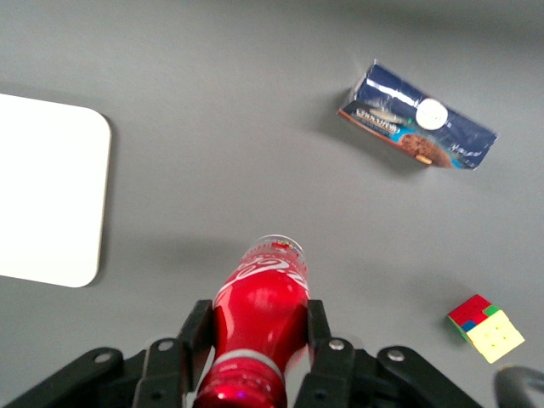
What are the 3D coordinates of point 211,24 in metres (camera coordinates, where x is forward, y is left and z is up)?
(0.451, 0.090, 0.250)

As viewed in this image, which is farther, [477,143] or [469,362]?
[469,362]

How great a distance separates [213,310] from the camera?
0.160m

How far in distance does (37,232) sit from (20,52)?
0.261 meters

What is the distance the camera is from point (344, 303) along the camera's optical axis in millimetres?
498

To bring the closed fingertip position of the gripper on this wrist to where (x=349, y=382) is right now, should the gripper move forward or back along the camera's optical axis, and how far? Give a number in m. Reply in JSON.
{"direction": "back", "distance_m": 0.070}

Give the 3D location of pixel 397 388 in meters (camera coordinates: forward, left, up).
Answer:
(0.091, -0.034, -0.052)

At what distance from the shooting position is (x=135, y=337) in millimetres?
513

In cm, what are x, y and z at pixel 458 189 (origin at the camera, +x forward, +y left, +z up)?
(47.2, -26.4, 2.1)

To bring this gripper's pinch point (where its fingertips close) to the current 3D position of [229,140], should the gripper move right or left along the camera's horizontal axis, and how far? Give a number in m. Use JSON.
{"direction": "left", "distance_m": 0.058}

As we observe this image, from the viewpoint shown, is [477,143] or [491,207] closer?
[477,143]

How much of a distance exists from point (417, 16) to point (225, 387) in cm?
50.8

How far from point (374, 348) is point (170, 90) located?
19.37 inches

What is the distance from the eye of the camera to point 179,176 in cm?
47.9

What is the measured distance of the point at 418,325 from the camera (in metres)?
0.499

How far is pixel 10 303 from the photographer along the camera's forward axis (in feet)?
1.679

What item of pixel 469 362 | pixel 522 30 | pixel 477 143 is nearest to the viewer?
pixel 477 143

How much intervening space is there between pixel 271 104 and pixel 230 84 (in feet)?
0.211

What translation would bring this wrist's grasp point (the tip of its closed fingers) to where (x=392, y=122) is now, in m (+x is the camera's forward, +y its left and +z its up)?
(0.220, -0.143, 0.147)

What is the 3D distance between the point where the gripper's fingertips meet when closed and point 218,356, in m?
0.033

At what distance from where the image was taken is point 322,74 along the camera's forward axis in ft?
1.494

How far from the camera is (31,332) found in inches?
20.36

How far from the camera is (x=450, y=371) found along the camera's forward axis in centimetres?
50.8

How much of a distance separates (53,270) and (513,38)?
0.746 m

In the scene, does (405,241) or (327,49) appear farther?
(405,241)

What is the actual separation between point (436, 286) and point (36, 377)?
650mm

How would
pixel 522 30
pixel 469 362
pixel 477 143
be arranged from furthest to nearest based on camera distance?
pixel 469 362
pixel 522 30
pixel 477 143
